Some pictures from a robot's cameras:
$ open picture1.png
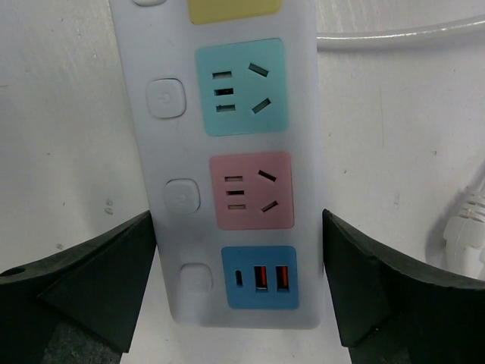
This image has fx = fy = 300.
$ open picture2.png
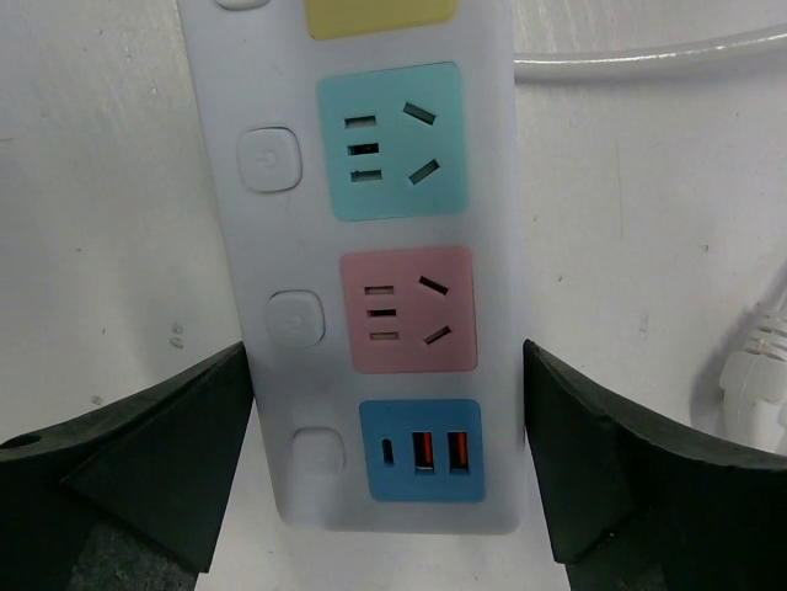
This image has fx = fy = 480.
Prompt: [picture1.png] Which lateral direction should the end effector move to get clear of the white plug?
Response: Left.

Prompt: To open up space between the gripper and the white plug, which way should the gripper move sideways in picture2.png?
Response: Left.

